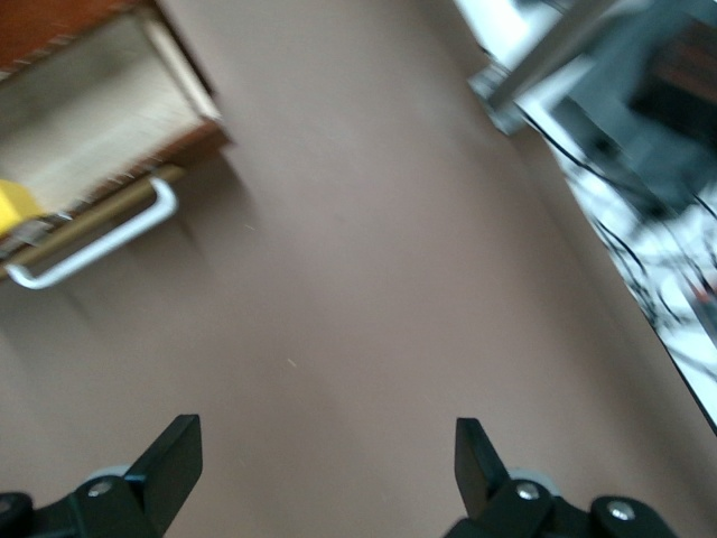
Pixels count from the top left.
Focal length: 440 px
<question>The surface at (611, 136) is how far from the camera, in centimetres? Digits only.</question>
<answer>51.2</answer>
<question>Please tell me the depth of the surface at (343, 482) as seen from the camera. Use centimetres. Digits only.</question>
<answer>58.3</answer>
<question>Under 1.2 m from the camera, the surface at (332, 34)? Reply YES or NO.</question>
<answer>YES.</answer>
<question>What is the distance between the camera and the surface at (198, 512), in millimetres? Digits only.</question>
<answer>567</answer>
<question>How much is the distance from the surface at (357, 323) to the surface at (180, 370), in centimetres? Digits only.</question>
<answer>24.1</answer>
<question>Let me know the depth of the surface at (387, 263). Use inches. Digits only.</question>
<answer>23.4</answer>
